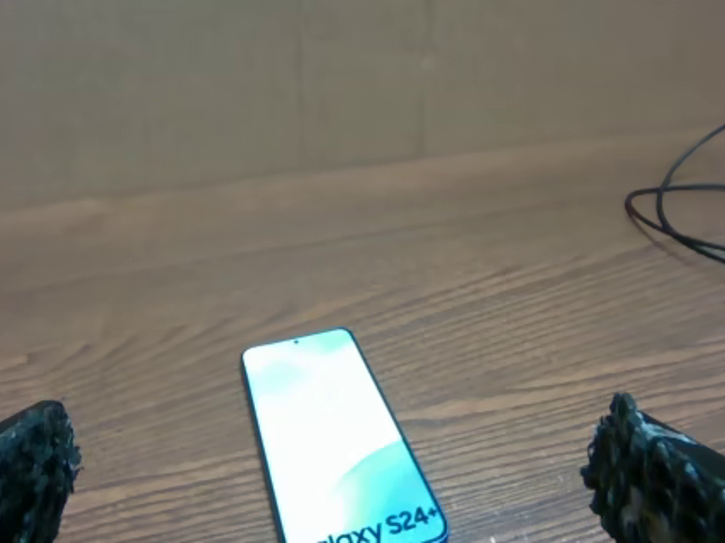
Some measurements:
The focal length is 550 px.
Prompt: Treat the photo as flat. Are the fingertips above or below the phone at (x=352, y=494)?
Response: above

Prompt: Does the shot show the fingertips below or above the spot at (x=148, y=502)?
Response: above

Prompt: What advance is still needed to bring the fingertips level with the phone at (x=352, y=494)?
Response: 11.4 cm

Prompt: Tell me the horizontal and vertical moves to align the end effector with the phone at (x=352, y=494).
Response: 0.4 cm to the right, then 15.6 cm down

